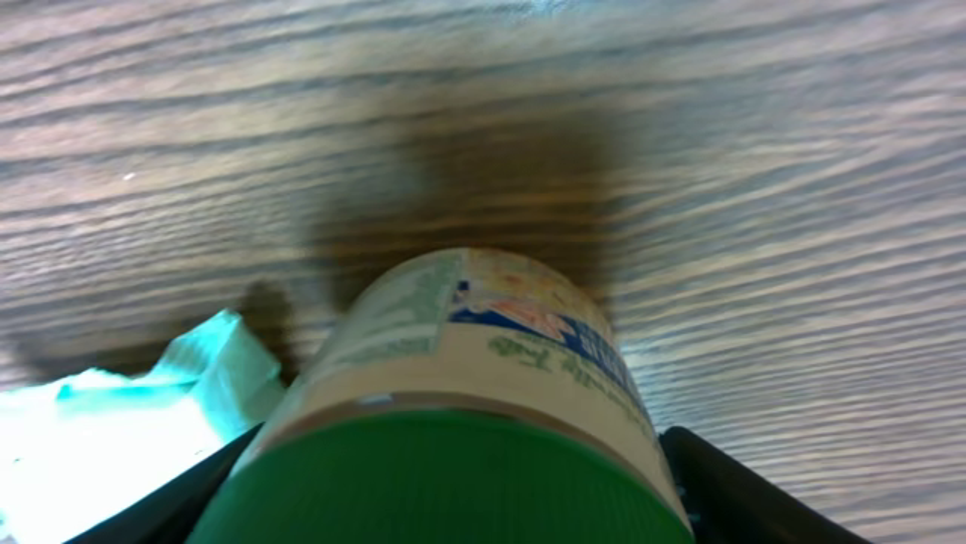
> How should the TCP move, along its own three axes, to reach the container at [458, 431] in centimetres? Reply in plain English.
Along the gripper's own axes, the container at [458, 431] is offset from the fingertips by 0.2 cm left, 3.1 cm up and 2.8 cm back.
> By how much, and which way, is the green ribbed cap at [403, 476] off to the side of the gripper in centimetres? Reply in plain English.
For the fingers to line up with the green ribbed cap at [403, 476], the hand should shift 0.8 cm left.
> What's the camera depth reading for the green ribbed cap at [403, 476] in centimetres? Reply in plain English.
Seen from the camera, the green ribbed cap at [403, 476] lies at a depth of 5.3 cm.
